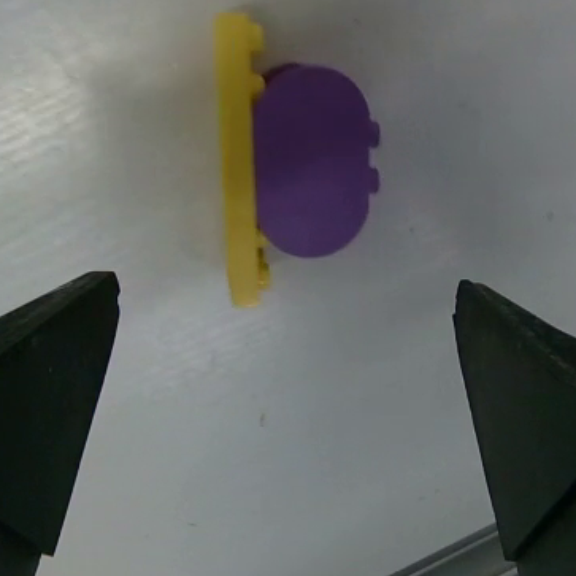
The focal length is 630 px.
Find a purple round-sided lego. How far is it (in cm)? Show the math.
Position in the image: (316, 132)
Opposite edges: (315, 67), (315, 256)
Span in pixels = 256 - 67 = 189 px
Physical span ≈ 6.1 cm
Distance = focal length × physical span / span in pixels = 630 × 6.1 / 189 = 20.3 cm
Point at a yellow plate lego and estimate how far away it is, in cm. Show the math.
Position in the image: (238, 37)
Opposite edges: (237, 13), (246, 304)
Span in pixels = √((246 - 237)² + (304 - 13)²) = 291 px
Physical span ≈ 9.3 cm
Distance = focal length × physical span / span in pixels = 630 × 9.3 / 291 = 20.1 cm
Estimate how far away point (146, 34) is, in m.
0.209
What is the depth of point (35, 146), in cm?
21.3
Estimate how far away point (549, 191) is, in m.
0.252
